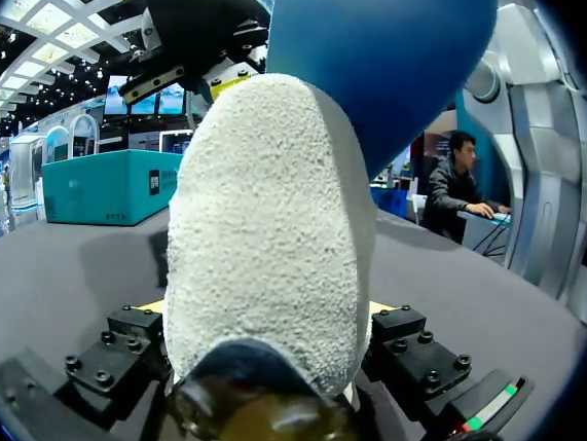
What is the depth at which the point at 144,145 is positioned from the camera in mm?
4177

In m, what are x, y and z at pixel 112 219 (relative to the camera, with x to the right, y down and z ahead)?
(-0.334, -0.001, 0.302)

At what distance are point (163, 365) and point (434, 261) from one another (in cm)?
32.4

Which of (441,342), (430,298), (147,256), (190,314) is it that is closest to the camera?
(190,314)

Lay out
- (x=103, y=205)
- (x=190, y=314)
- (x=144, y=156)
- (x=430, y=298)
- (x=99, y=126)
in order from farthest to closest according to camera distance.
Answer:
(x=99, y=126) > (x=144, y=156) > (x=103, y=205) > (x=430, y=298) > (x=190, y=314)

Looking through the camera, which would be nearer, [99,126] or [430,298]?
[430,298]

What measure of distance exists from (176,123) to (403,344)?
567.3 cm

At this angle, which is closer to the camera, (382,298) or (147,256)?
(382,298)

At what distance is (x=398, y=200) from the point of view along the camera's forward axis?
257.9 cm

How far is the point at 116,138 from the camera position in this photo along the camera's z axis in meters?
3.797

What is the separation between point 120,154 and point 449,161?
5.714 ft

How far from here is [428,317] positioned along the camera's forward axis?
0.148m

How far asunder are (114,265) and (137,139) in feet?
18.548

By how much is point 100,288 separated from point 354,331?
0.218 metres

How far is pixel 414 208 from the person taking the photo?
1.602 m

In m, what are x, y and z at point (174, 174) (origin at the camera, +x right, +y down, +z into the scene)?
(-0.324, -0.128, 0.523)

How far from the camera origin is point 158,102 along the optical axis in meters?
3.945

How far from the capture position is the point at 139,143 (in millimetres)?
4103

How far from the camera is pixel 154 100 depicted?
3890mm

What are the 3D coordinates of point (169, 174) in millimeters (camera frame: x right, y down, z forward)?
(-315, -119, 481)

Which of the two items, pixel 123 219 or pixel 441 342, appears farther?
pixel 123 219

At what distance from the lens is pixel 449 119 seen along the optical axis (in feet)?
11.190

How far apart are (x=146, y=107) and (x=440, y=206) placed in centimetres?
586.5
